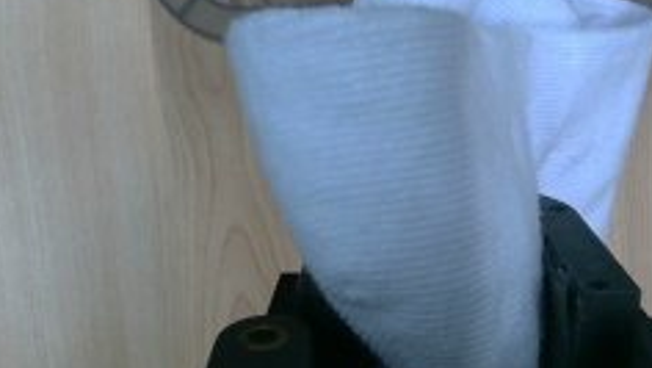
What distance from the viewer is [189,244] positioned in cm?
24.4

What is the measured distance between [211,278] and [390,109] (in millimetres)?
190

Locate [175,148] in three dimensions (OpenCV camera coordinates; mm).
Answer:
(-58, -14, 242)

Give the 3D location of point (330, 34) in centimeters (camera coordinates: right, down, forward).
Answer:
(0.1, -1.7, 6.8)

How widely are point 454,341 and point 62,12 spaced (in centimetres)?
21.6

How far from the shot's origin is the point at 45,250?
0.245 metres

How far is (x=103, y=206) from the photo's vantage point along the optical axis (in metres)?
0.244

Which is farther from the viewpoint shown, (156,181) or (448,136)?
(156,181)

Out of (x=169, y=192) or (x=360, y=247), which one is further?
(x=169, y=192)

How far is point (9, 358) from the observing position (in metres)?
0.249

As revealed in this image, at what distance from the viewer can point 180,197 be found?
24.3cm

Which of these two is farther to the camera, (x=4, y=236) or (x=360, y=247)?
(x=4, y=236)

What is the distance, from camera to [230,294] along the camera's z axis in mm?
245

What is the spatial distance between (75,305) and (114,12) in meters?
0.115

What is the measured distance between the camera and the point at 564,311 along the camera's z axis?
75 millimetres

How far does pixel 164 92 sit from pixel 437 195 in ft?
0.620

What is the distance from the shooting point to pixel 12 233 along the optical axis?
0.805ft

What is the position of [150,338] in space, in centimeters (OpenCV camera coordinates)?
(-6.9, 6.2, 24.7)

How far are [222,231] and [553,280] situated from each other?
0.589 feet

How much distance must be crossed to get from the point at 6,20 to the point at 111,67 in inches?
1.62

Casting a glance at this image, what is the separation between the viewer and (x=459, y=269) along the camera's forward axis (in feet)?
0.239
